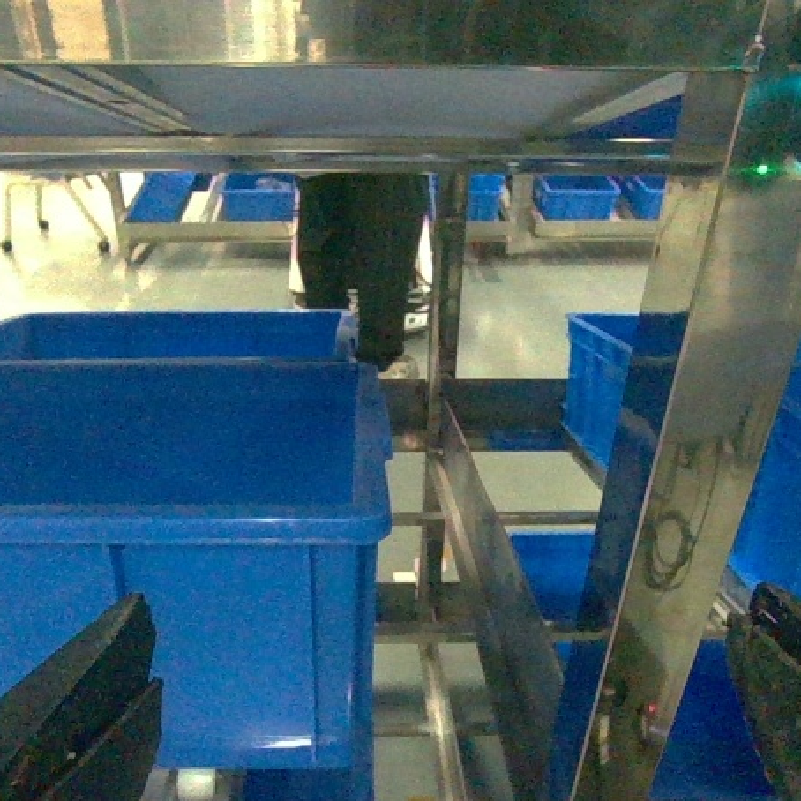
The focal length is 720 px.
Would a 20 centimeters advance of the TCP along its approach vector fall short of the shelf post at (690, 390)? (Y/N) N
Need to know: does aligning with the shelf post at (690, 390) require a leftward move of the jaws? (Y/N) N
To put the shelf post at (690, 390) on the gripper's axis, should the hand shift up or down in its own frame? down
